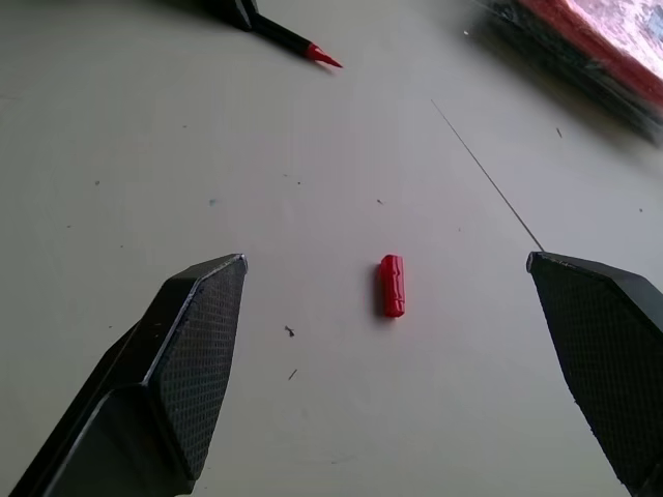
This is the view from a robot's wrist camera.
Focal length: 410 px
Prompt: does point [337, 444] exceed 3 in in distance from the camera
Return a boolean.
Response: true

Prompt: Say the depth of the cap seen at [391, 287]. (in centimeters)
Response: 21.2 cm

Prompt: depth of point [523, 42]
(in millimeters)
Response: 387 mm

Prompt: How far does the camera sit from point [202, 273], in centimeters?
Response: 7.9 cm

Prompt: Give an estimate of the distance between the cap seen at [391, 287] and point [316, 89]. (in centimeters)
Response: 16.1 cm

